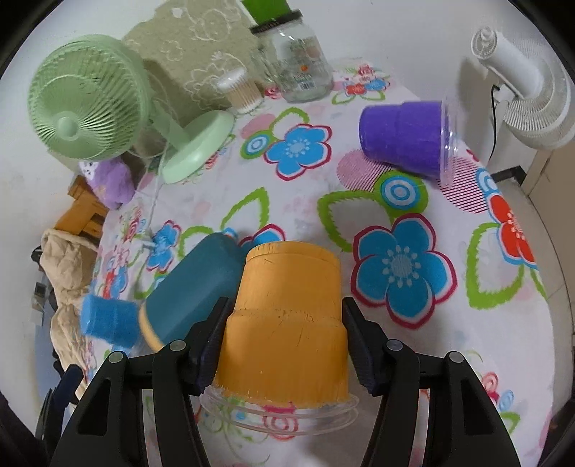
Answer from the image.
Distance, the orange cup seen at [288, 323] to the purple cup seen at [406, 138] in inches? 5.8 inches
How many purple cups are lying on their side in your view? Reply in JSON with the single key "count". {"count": 1}
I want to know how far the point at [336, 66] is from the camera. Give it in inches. 11.9 inches
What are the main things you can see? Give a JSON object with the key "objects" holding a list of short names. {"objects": ["green fan", "white fan", "glass jar", "purple cup", "orange cup", "blue cup", "flowered tablecloth", "black gripper fingers"]}
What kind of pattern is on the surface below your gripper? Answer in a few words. Colourful flowers on white
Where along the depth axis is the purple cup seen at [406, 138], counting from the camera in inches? 5.1 inches
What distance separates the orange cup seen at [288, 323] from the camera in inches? 3.2 inches
